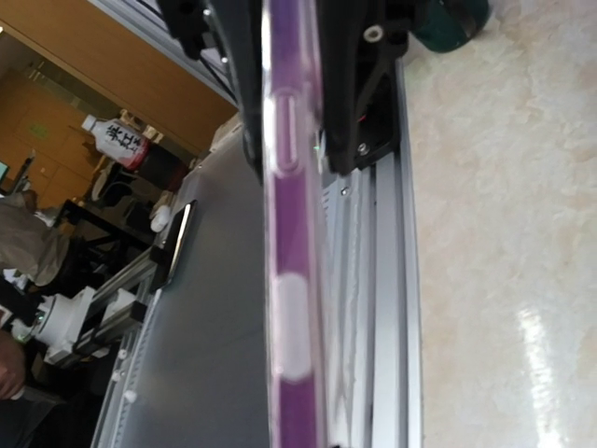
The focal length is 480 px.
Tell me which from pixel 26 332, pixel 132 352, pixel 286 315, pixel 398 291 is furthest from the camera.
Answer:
pixel 26 332

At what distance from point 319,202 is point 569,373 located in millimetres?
209

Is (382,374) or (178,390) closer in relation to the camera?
(382,374)

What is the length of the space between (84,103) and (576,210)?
6.150 metres

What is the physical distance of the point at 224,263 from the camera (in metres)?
0.616

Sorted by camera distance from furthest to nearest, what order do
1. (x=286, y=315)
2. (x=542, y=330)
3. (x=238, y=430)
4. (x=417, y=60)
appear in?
1. (x=417, y=60)
2. (x=238, y=430)
3. (x=542, y=330)
4. (x=286, y=315)

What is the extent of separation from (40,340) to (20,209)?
7.273 feet

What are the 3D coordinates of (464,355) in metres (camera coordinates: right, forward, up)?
(0.107, 0.284, -0.082)

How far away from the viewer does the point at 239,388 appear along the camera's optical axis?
44.8 cm

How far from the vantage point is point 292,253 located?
9.0cm

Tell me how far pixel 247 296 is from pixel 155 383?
200 millimetres

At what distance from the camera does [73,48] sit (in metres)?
1.428

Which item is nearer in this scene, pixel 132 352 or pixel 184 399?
pixel 184 399

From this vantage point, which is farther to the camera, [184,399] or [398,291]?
[184,399]

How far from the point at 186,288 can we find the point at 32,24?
1.216 metres

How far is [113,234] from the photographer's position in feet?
11.246

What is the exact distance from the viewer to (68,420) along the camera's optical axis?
0.913 metres

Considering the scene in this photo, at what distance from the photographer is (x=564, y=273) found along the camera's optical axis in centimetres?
25.7

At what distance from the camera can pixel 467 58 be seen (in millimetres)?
433

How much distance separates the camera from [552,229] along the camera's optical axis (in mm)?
277

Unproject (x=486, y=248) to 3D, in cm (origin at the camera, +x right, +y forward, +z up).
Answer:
(13.1, 31.1, -1.7)

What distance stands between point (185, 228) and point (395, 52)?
64.4cm

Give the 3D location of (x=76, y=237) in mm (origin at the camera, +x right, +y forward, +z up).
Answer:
(-1439, 2976, -87)
